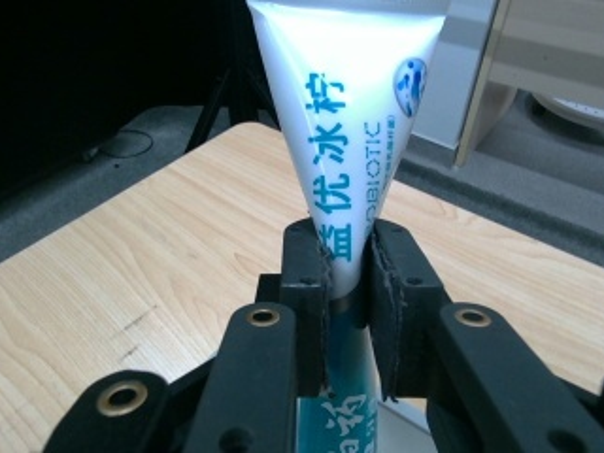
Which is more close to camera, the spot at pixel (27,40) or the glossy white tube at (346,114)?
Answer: The glossy white tube at (346,114).
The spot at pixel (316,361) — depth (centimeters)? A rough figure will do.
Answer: 8cm.
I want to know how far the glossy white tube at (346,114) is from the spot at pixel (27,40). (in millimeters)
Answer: 1415mm.
